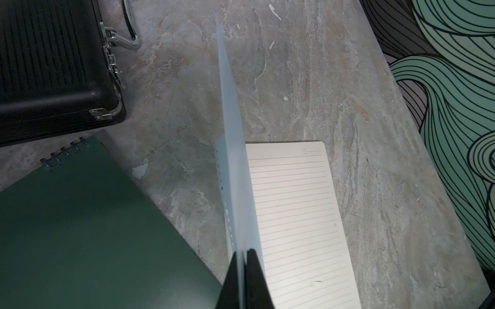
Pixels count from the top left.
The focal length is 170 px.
Asked which side of the beige notebook at x=308, y=267 the dark green notebook at x=93, y=249 is on, which answer would be the truth, left or right?
left
If you traced a finger across the picture starting from its left side, would it hit the dark green notebook at x=93, y=249 after the beige notebook at x=308, y=267?
no
Sweeping sideways from the photo's centre, which direction gets you to the edge without ever passing the black case at x=57, y=80, right or left?
right
